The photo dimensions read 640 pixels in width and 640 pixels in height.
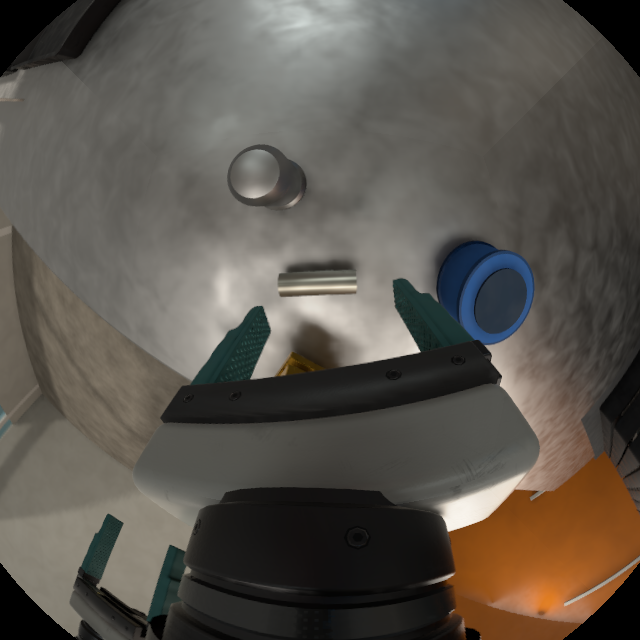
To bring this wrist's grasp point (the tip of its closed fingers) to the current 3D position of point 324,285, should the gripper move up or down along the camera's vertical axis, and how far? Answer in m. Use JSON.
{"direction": "up", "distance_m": 0.024}

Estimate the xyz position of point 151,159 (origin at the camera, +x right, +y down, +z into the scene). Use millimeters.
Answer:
(-208, -198, 200)

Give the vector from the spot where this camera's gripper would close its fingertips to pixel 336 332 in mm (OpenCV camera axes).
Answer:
(13, 26, 108)

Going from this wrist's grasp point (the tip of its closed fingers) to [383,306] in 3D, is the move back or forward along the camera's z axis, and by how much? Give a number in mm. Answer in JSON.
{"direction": "forward", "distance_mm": 90}

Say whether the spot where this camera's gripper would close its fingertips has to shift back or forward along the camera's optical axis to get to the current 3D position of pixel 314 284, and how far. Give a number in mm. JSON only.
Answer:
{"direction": "forward", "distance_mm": 56}

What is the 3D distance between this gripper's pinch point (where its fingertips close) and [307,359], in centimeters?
13.4

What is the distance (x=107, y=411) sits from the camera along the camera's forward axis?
1655 millimetres

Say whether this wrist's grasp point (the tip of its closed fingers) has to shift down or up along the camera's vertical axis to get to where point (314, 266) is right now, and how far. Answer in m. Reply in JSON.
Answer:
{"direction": "up", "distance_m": 0.048}

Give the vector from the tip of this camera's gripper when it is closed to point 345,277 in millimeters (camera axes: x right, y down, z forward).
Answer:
(18, -32, 53)

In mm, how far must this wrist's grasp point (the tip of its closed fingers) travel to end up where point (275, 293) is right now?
108

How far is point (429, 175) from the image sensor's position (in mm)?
206

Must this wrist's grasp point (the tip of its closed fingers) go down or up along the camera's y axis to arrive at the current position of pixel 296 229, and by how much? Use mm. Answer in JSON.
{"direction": "up", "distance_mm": 85}

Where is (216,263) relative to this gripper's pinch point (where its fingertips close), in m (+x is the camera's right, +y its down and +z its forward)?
(-0.128, -0.056, 0.075)

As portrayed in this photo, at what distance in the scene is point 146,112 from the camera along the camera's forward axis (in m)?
0.168

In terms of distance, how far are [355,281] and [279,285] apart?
3.03 inches

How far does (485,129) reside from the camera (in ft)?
0.556

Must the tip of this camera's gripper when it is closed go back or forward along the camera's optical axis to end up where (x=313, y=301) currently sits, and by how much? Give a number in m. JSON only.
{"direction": "forward", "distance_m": 0.092}

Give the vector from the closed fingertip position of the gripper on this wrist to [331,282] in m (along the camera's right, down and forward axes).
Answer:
(0.004, -0.027, 0.054)

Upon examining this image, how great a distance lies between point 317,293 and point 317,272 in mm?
22

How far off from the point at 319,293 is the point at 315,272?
0.072 feet
